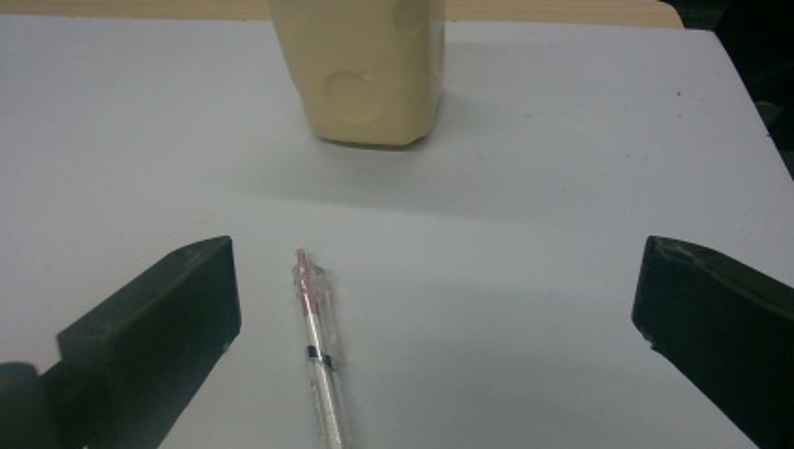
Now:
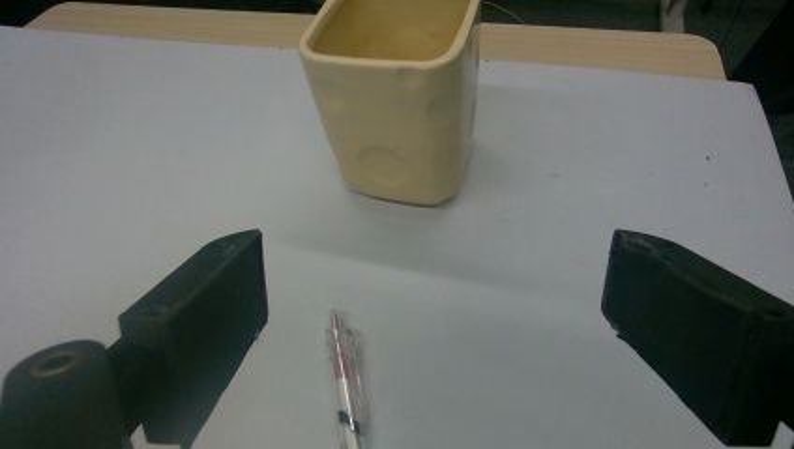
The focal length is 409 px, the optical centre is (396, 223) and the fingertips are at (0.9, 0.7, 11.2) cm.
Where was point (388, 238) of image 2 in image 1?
[358, 181]
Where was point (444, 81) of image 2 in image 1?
out of view
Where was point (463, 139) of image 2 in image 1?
[433, 69]
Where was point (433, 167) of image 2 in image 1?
[402, 94]
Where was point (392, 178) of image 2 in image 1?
[360, 113]
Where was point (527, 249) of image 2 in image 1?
[505, 184]
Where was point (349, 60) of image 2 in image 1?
out of view
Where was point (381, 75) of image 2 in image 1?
out of view
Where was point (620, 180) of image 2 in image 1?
[596, 118]
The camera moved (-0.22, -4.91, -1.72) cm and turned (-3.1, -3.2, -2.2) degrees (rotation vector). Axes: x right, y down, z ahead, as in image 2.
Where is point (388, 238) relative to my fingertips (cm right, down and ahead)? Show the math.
Same point in image 1: (358, 181)
Lens distortion: small
Corrected for the turn = (358, 181) rotated by (3.1, 3.2, 2.2) degrees = (383, 158)
Disparity in y = 158 - 238 = -80 px
Pixels from centre = 158 - 223 = -65 px
Depth = (focal length * move down - pixels from centre * move ahead) / disparity = (409 * (-4.91) - (-65) * (-1.72)) / (-80) = (-2008.19 - 111.8) / (-80) = -2119.99 / (-80) = 26.5 cm
Right of the camera = (x - centre x) * depth / focal length = (388 - 396) * 26.5 / 409 = -0.5 cm
Down from the camera = (y - centre y) * depth / focal length = (238 - 223) * 26.5 / 409 = 1.0 cm
Offset = (right, down, depth) - fingertips = (-0.5, 1.0, 26.5) - (0.9, 0.7, 11.2) = (-1.4, 0.3, 15.3) cm
Would the fingertips close on that exact spot? no
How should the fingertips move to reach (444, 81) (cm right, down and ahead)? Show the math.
Same point in image 1: out of view, so can't triangulate
Depth ≈ 18.7 cm
Right of the camera = (x - centre x) * depth / focal length = (444 - 396) * 18.7 / 409 = 2.2 cm
Down from the camera = (y - centre y) * depth / focal length = (81 - 223) * 18.7 / 409 = -6.5 cm
Offset = (right, down, depth) - fingertips = (2.2, -6.5, 18.7) - (0.9, 0.7, 11.2) = (1.3, -7.2, 7.5) cm
Would the fingertips close on that exact spot? no
